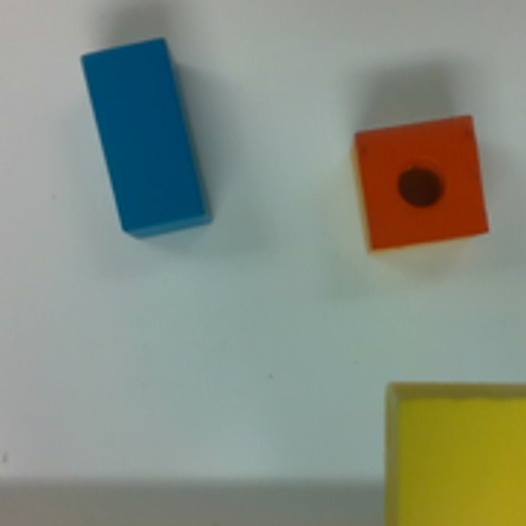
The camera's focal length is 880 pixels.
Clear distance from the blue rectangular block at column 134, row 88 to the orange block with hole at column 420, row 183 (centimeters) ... 5.2
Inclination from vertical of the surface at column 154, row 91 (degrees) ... 89
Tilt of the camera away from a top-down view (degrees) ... 4
